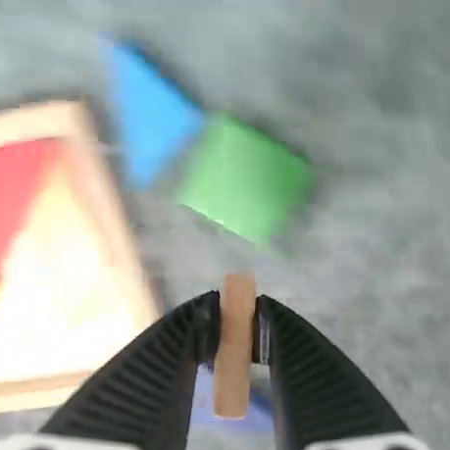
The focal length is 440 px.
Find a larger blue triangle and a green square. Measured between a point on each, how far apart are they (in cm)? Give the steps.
Larger blue triangle: at (158, 120), depth: about 14.5 cm
Green square: at (245, 180), depth: about 15.5 cm
Difference in the image plane: about 3.4 cm
Depth difference = 15.5 - 14.5 = 1.0 cm
Total distance = sqrt(difference in the image plane^2 + depth difference^2) = sqrt(3.4^2 + 1.0^2) = 3.5 cm
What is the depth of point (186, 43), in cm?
14.1
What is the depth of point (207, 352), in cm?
10.9
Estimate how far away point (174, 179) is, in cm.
16.1
